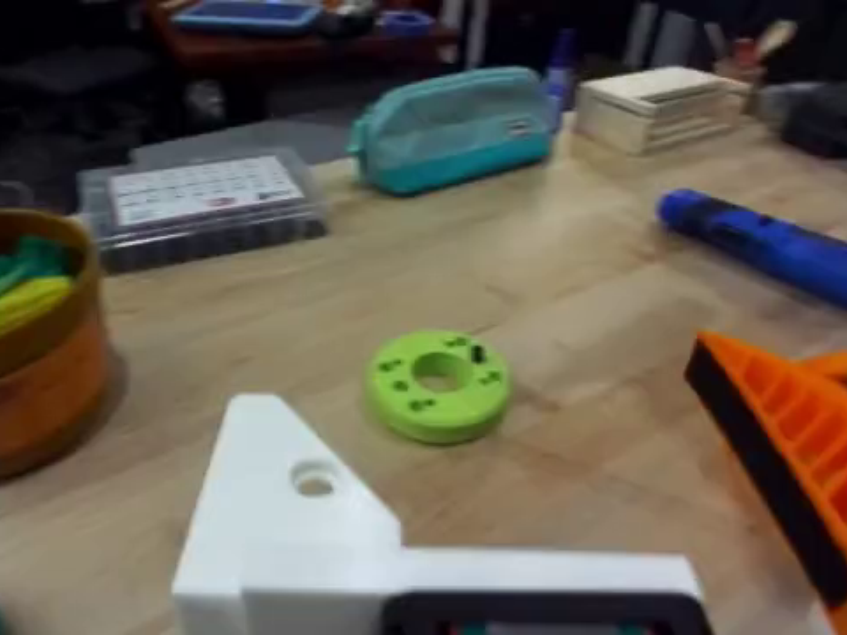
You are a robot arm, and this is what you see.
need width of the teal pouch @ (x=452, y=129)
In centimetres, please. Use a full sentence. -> The physical width of the teal pouch @ (x=452, y=129) comes out to 10.3 cm.
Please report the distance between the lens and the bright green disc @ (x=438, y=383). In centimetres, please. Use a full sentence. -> From where the picture was taken, the bright green disc @ (x=438, y=383) is about 42.2 cm away.
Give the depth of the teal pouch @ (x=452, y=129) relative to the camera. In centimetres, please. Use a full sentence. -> Seen from the camera, the teal pouch @ (x=452, y=129) lies at a depth of 64.9 cm.
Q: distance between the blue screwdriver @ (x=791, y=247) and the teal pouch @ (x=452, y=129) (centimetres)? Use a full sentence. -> The distance of the blue screwdriver @ (x=791, y=247) from the teal pouch @ (x=452, y=129) is about 32.2 cm.
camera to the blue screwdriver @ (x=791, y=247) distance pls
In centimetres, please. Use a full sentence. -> The depth of the blue screwdriver @ (x=791, y=247) is 52.2 cm.
